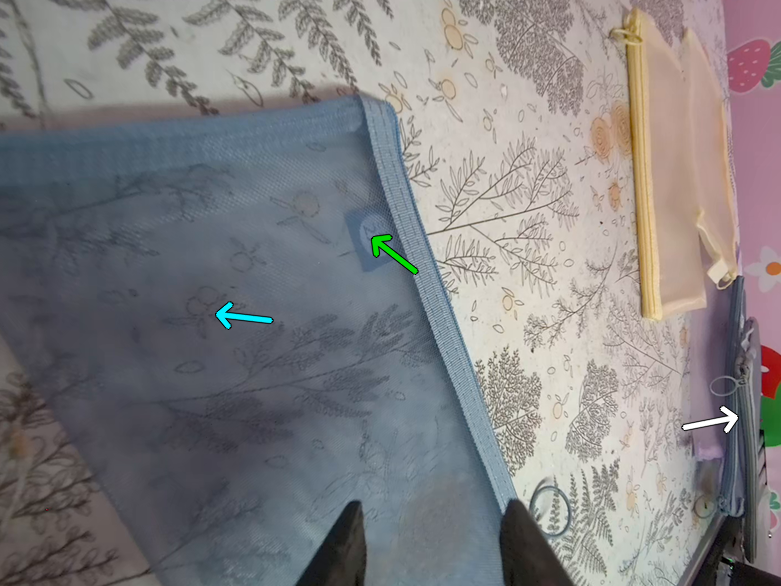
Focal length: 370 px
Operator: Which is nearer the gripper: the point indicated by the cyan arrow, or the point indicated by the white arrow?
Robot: The point indicated by the cyan arrow.
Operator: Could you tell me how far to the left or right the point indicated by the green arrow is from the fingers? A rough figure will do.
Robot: Left 25 mm.
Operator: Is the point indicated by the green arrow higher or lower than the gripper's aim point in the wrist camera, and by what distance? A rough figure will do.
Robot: Up 44 mm.
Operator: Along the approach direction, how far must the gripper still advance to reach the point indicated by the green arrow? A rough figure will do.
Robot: Approximately 74 mm.
